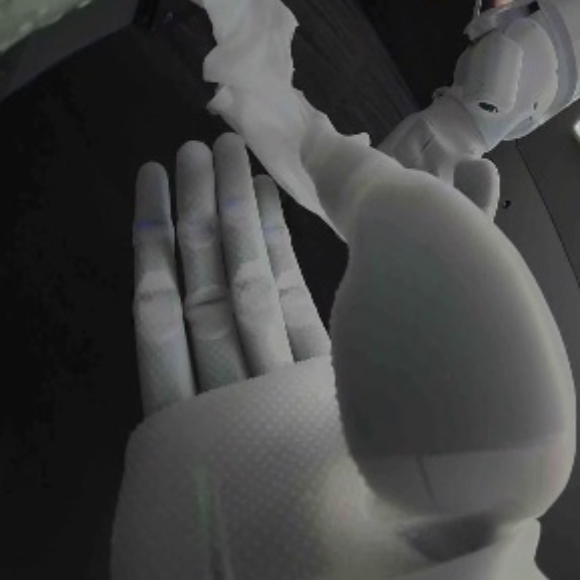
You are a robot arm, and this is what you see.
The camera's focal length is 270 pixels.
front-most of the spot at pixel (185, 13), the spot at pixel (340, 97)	the spot at pixel (185, 13)
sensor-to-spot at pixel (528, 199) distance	141.0 cm
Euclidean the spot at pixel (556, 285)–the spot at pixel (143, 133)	193.9 cm
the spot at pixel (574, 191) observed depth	105.2 cm
